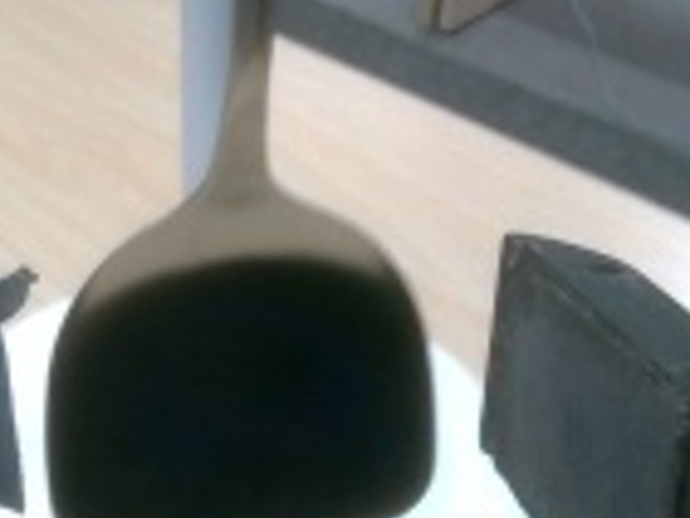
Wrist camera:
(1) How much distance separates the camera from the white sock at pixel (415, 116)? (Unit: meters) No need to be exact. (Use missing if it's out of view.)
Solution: missing
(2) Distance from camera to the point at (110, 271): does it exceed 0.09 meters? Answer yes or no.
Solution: yes
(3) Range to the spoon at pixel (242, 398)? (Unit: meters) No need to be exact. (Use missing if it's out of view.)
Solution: 0.20
